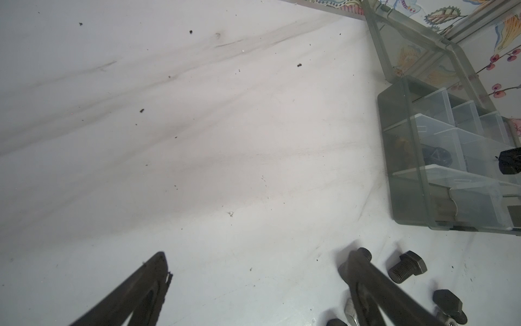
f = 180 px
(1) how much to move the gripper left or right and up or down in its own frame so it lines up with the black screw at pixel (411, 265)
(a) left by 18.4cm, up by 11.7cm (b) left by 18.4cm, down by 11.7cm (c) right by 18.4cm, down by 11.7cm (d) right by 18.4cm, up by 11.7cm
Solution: c
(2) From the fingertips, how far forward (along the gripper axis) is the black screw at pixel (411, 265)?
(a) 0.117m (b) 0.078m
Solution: b
